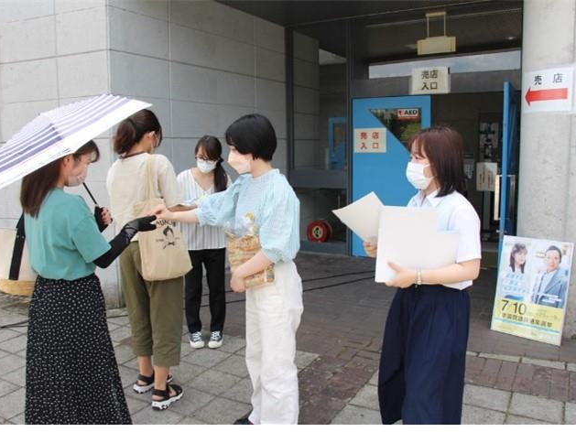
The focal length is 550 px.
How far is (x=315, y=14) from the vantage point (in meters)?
7.37

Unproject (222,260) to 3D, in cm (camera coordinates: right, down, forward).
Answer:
(-54, 37, 453)

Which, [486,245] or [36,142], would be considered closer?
[36,142]

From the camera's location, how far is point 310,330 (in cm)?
486

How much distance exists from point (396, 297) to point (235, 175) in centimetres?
464

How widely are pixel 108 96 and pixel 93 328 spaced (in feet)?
4.00

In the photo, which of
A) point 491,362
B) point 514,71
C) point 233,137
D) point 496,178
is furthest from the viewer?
point 514,71

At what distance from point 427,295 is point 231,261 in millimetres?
1016

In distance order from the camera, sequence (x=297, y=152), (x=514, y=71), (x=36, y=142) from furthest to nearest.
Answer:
(x=297, y=152) > (x=514, y=71) > (x=36, y=142)

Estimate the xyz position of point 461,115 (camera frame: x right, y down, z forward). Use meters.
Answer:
(3.02, -1.75, 9.66)

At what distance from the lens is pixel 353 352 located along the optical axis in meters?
4.32

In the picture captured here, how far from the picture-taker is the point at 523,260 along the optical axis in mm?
4626

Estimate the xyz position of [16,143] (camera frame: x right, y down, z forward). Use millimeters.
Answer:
(-1227, -329, 2473)

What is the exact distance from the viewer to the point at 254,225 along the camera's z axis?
9.19 feet

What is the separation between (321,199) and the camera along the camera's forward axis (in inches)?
337

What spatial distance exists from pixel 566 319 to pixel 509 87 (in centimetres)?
202

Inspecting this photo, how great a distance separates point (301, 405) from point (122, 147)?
1947 mm

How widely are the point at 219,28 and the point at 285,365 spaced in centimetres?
502

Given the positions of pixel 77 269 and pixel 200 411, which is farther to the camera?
pixel 200 411

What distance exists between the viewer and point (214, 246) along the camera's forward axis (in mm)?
4444

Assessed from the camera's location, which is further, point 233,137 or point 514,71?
point 514,71

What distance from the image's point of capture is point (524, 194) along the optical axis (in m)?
4.80

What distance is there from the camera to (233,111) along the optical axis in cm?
705
